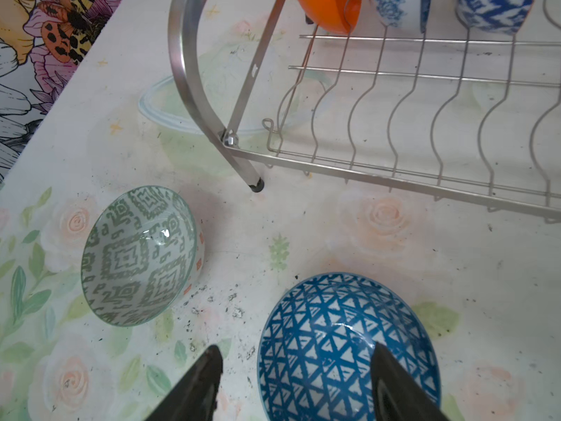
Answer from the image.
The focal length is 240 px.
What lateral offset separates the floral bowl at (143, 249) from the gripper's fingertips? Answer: 162mm to the left
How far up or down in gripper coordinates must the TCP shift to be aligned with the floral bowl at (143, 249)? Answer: 52mm down
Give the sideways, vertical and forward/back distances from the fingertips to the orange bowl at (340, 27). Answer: 44mm to the right; 140mm up; 201mm forward
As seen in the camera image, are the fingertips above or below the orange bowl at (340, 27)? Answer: below
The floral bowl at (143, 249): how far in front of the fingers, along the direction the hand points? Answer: 158mm
